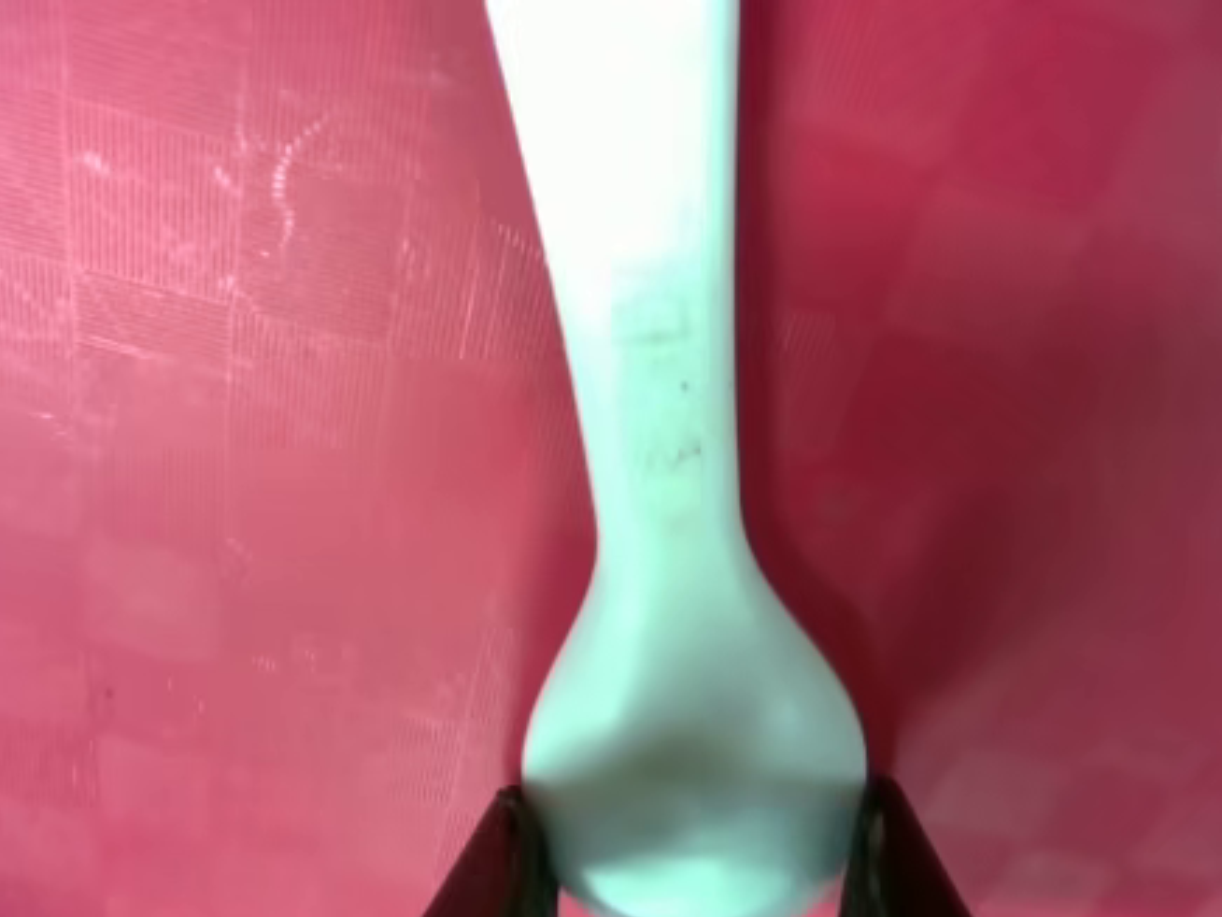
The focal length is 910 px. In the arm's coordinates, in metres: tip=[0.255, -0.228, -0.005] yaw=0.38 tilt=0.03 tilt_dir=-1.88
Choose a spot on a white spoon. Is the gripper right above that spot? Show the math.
White spoon: at (696, 758)
Spot straight below the gripper: (693, 829)
Offset right in the image: about 0.001 m
Offset up in the image: about 0.018 m
Image right, in the arm's axes = (cos(yaw), sin(yaw)) = (cos(0.38), sin(0.38)) = (0.929, 0.371)
Image up, in the arm's axes = (-sin(yaw), cos(yaw)) = (-0.371, 0.929)
Move = offset right * image right + offset up * image up = 0.001 * (0.929, 0.371) + 0.018 * (-0.371, 0.929) = (-0.006, 0.017) m
New position = tip + move = (0.255, -0.228) + (-0.006, 0.017) = (0.249, -0.211) m
Length of the move = sqrt((-0.006)^2 + 0.017^2) = 0.018 m
Lined up (within 0.02 m)? 0.018 < 0.02, so yes
